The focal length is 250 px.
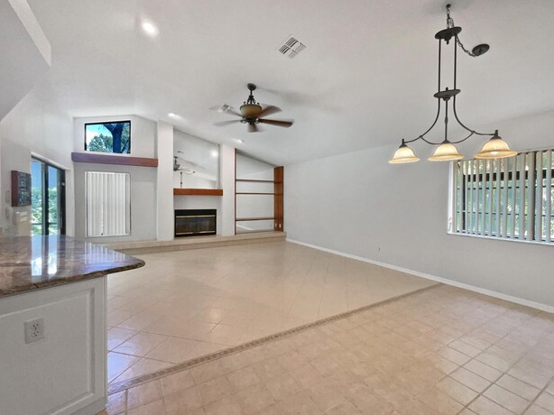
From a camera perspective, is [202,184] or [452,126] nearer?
[452,126]

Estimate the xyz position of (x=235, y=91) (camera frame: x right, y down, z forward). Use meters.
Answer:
(-0.70, -1.99, 4.32)

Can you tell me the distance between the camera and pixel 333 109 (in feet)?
13.9

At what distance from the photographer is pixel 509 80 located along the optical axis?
9.11 ft

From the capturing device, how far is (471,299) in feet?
11.6

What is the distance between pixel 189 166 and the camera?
29.0 ft

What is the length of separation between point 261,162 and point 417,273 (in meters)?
6.11

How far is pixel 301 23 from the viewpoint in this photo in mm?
2553

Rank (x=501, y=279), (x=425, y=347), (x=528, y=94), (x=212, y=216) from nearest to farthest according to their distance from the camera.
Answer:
(x=425, y=347), (x=528, y=94), (x=501, y=279), (x=212, y=216)

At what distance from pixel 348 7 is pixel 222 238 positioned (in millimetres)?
6390

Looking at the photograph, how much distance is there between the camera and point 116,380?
6.35 feet

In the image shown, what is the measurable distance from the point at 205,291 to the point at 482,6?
4404 mm

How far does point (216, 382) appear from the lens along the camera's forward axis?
6.30 feet

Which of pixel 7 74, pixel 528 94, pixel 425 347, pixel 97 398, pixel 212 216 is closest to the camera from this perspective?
pixel 97 398

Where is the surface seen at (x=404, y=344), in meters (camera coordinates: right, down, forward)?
(1.24, 1.33, 2.44)

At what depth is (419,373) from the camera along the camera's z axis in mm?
2032

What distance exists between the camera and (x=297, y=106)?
4.39m

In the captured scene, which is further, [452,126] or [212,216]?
[212,216]

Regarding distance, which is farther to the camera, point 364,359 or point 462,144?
point 462,144

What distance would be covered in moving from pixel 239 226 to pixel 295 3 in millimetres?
8472

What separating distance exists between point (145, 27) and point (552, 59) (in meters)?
4.38

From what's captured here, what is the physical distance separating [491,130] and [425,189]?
4.15 feet

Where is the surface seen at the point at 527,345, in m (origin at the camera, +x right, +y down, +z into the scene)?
(2.44, 1.35, 2.43)
